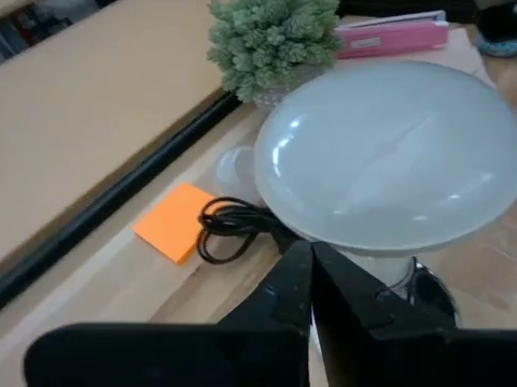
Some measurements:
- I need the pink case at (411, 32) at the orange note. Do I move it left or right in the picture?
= left
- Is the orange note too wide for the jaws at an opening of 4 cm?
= Yep
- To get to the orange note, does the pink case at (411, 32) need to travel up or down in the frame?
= down
